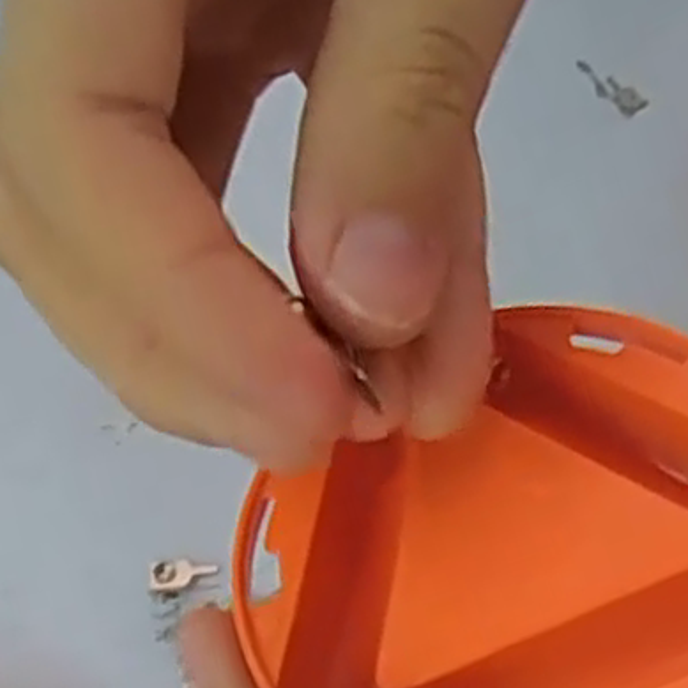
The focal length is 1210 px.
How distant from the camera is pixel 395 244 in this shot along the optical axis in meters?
0.124

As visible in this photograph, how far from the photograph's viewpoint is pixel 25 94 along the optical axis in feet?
0.388

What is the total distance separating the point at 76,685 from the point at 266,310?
151 mm

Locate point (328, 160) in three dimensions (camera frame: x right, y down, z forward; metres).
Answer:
(-0.002, -0.018, 0.123)

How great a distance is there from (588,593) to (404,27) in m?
0.062

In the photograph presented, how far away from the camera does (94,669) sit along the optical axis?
24.2 centimetres

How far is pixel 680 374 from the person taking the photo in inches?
5.65

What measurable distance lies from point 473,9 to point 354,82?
14mm

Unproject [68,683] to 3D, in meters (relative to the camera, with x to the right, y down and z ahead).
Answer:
(-0.056, 0.069, 0.241)

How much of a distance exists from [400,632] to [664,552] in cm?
3.0

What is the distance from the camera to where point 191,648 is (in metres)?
0.140

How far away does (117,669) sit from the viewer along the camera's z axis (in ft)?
0.795

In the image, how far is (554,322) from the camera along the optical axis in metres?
0.154

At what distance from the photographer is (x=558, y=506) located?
0.446 ft

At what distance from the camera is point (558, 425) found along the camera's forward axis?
0.152 m

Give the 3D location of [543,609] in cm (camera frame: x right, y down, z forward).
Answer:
(2.2, 2.9, 12.9)
